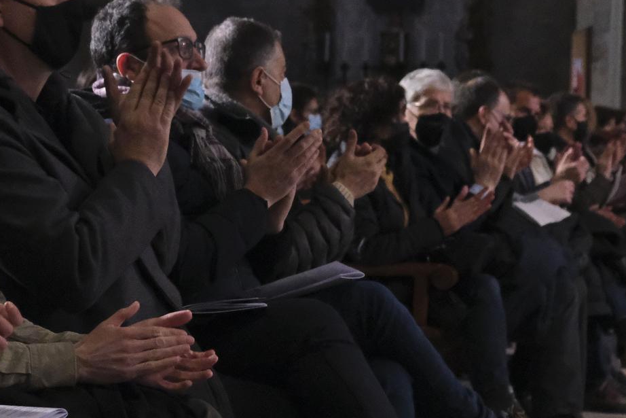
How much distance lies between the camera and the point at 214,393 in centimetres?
296

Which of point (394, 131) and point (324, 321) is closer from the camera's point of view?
point (324, 321)

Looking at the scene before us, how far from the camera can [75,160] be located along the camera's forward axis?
311 centimetres

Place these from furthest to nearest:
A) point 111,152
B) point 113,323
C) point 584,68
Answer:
point 584,68
point 111,152
point 113,323

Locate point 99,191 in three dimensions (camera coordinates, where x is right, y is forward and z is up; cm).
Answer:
(-40, 294, 3)

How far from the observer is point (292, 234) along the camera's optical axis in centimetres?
396

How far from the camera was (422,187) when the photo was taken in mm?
5364

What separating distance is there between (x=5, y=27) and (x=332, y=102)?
2316 mm

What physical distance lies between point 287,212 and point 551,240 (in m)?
2.14

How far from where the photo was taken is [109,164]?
3.17m

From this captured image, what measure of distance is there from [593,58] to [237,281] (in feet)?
35.6

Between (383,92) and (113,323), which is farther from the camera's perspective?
(383,92)

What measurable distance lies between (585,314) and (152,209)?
3.42m

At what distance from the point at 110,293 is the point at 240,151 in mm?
1030

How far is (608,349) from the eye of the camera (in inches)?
268

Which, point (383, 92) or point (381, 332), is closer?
point (381, 332)

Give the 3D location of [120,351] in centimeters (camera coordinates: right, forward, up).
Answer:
(-32, 258, -24)

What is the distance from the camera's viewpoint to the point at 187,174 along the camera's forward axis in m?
3.65

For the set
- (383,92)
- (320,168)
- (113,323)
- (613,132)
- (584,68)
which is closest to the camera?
(113,323)

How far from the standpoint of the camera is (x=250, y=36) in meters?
4.13

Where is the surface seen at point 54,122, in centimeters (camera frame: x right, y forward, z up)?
(-52, 314, 18)

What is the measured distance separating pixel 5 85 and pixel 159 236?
1.51ft

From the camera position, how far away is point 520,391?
19.8 ft
